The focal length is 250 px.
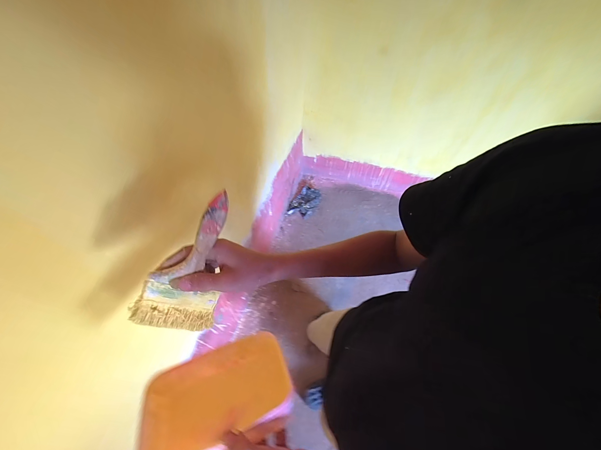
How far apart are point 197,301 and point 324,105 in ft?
4.47

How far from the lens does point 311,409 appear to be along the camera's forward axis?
114.8 cm

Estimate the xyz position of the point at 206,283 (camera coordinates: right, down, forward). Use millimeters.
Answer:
(-118, 73, 318)

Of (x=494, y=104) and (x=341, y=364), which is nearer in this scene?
(x=341, y=364)

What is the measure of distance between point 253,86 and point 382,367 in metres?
0.98

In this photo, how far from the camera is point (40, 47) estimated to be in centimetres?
74.4

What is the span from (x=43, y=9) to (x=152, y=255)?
2.471 feet

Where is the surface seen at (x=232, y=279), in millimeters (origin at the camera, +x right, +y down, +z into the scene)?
(-88, 70, 328)

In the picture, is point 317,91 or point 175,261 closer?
point 175,261

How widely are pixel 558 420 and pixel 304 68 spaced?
1.27 m

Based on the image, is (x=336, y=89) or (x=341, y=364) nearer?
(x=341, y=364)

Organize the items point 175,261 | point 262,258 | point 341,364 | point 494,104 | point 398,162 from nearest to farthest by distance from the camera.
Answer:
point 175,261, point 262,258, point 341,364, point 494,104, point 398,162

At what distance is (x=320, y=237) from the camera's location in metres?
1.71

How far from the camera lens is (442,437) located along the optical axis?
0.41m

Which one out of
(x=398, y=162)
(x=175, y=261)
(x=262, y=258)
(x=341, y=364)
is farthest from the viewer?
(x=398, y=162)

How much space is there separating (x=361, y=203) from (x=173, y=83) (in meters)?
1.37

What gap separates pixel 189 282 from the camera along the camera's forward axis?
0.31m

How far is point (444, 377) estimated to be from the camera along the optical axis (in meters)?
0.45

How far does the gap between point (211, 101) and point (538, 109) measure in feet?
4.96

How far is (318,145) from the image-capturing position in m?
1.78

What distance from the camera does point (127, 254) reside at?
530mm

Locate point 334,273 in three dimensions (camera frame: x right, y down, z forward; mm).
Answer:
(56, 79, 416)

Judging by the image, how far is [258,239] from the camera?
1263mm
